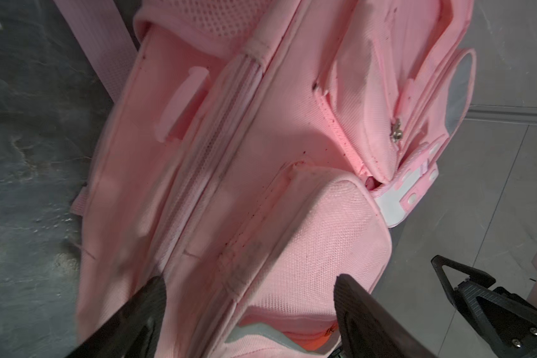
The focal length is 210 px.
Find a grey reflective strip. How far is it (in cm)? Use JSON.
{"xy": [459, 82], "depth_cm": 20.4}
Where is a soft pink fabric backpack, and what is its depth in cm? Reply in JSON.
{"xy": [293, 98], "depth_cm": 9.7}
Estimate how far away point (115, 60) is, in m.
0.125
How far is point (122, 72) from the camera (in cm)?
12.8
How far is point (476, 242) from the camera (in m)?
0.638
